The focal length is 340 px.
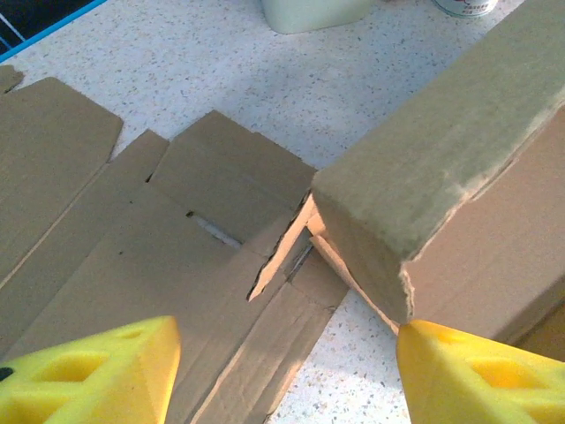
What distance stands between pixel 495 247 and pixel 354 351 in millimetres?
145

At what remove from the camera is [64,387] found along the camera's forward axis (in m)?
0.06

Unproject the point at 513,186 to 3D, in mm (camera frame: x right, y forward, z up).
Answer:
(201, 296, 21)

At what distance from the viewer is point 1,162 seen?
0.35 meters

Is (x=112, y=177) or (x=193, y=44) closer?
(x=112, y=177)

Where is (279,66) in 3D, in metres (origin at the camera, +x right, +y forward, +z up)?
(-0.003, 0.369, 0.156)

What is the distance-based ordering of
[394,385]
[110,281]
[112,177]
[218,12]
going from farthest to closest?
[218,12] → [112,177] → [110,281] → [394,385]

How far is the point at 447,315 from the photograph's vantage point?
10.62 inches

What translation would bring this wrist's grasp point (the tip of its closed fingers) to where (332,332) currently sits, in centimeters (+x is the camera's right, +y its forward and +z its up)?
(3.9, 18.6, -6.4)

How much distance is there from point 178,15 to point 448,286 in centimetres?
41.0

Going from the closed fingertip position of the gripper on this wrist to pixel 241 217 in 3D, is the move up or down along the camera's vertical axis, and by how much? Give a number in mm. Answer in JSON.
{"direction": "up", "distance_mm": 29}

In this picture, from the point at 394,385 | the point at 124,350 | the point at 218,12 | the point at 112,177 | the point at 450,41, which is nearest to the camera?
the point at 124,350

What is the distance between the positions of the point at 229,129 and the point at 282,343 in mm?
208

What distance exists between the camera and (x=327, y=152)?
1.089 ft

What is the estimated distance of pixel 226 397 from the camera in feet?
0.88

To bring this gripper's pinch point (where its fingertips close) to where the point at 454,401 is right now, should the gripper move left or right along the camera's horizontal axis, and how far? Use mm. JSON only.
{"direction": "right", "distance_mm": 31}

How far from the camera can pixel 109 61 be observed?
38.7 centimetres

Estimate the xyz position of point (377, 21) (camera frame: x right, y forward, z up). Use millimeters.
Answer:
(106, 382, 213)

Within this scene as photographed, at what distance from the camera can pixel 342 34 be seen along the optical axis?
0.38 metres

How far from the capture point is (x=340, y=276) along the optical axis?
289mm

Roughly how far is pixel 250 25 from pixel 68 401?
0.41 metres

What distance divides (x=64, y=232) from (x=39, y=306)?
0.07 metres

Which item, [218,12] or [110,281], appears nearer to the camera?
[110,281]

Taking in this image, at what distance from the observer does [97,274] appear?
30.7 centimetres

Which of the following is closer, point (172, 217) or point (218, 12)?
point (172, 217)

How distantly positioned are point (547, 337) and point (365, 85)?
0.27 meters

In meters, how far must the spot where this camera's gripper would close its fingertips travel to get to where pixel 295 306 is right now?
0.20
